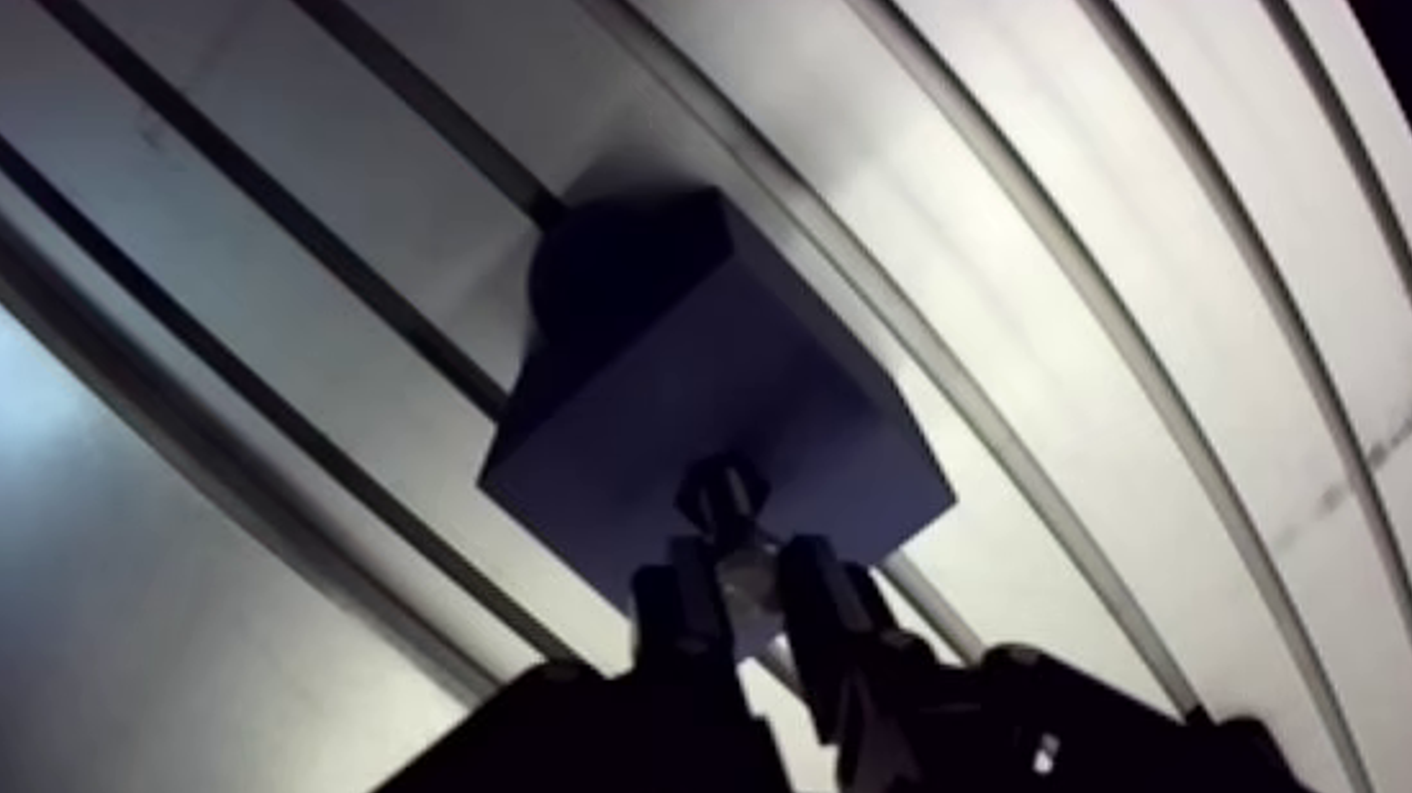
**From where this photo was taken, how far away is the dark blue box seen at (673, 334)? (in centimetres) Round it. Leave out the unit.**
19

